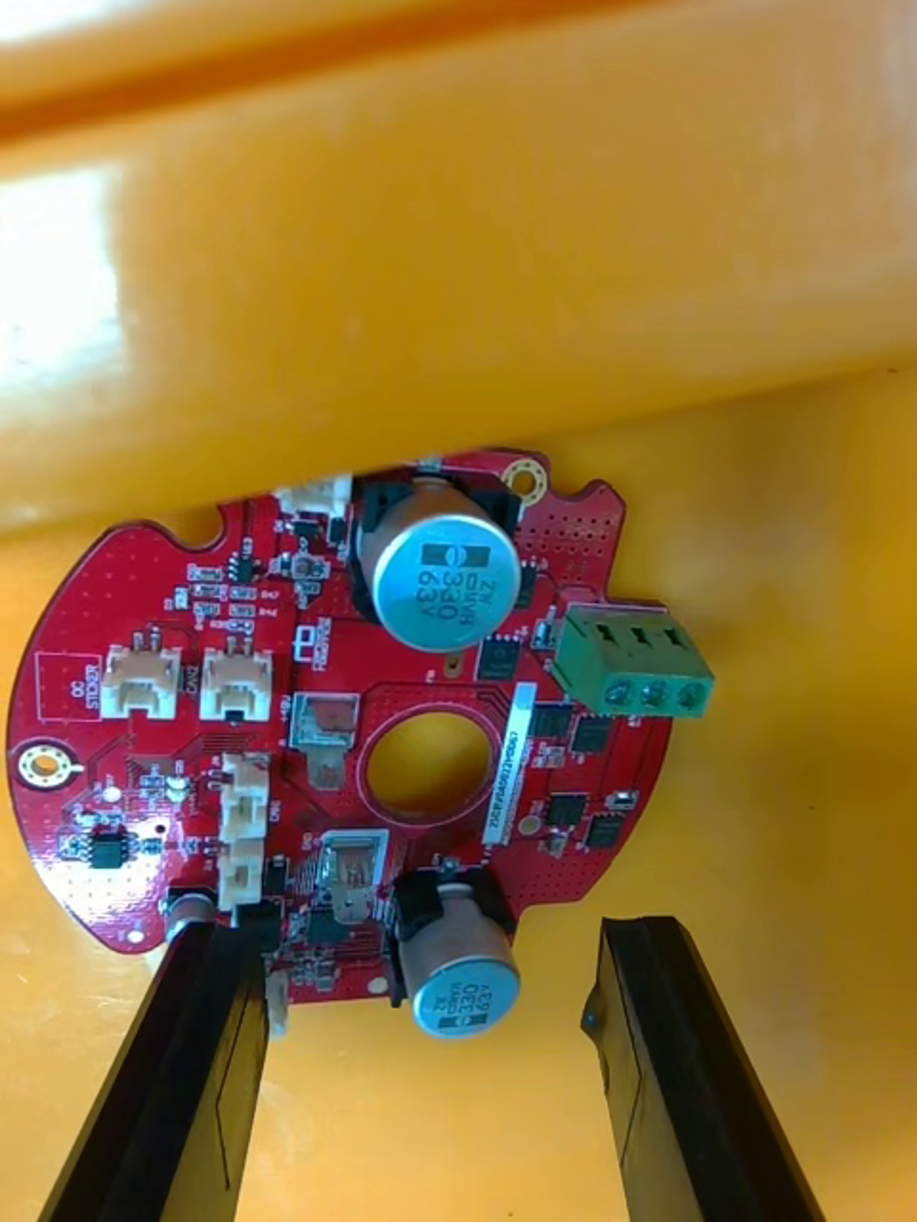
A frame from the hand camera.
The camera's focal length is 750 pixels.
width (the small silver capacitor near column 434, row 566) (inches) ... 0.7
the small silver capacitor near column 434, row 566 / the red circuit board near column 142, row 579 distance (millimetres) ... 36
